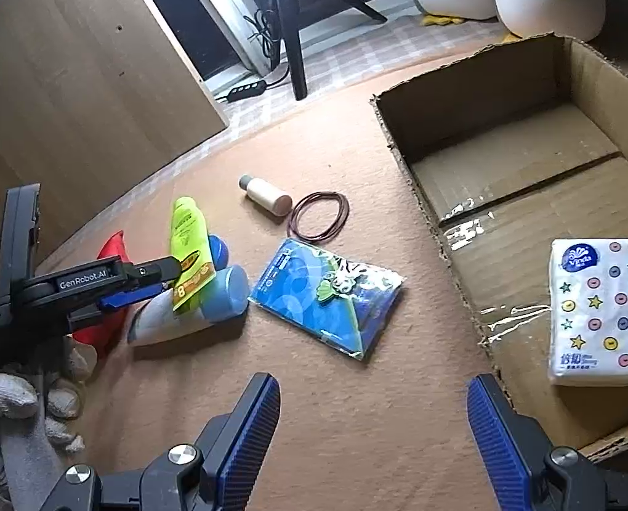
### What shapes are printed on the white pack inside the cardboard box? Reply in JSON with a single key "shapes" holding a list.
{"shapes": ["stars", "round faces"]}

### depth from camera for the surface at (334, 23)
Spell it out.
Fifty centimetres.

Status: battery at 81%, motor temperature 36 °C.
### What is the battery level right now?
81%

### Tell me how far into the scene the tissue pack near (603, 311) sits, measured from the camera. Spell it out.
Fourteen centimetres.

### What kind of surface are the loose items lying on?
A plain brown, flat surface

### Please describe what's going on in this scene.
Several small items, including a yellow-green tube, a blue pack, a small bottle and a dark coiled loop, lie on a brown surface beside an open cardboard box. A black gripper on the left is at the yellow-green tube, with a gloved hand near it. Another gripper's two blue-padded jaws show at the bottom, and a white patterned pack is already in the box.

